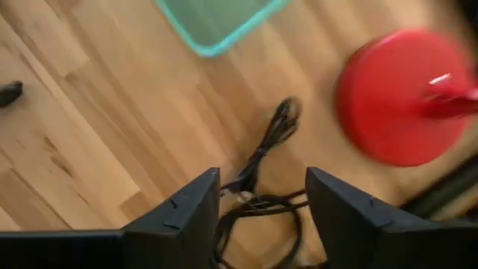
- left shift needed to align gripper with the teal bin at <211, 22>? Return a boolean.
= true
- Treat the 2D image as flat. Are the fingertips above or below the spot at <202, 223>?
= above
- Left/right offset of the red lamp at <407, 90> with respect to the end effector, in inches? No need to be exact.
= 6 to the right
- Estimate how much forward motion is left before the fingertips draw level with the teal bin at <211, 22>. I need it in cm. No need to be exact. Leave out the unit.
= 19
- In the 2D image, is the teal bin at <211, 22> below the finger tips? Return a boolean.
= false
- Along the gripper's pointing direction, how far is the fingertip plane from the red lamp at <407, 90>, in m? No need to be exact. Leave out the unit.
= 0.16
